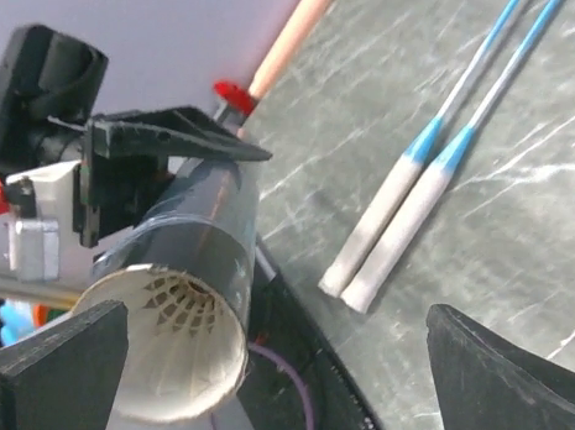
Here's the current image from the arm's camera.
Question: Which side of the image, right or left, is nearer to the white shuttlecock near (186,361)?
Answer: left

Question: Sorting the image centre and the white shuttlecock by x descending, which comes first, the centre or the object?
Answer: the centre

